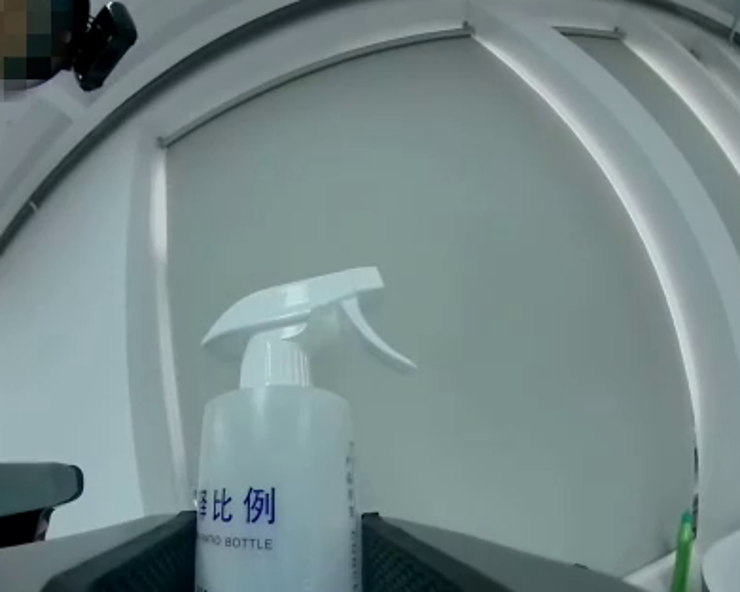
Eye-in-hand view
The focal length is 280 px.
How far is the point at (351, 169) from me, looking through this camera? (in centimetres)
99.8 cm or so.
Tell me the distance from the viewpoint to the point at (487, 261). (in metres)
Roughly 0.846 m from the viewpoint.
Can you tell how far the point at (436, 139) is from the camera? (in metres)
Looks like 1.018 m.
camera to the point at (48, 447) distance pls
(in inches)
20.3 in, roughly.
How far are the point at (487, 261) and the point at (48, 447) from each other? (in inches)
My estimate is 64.7 in.
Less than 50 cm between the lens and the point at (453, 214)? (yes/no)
no
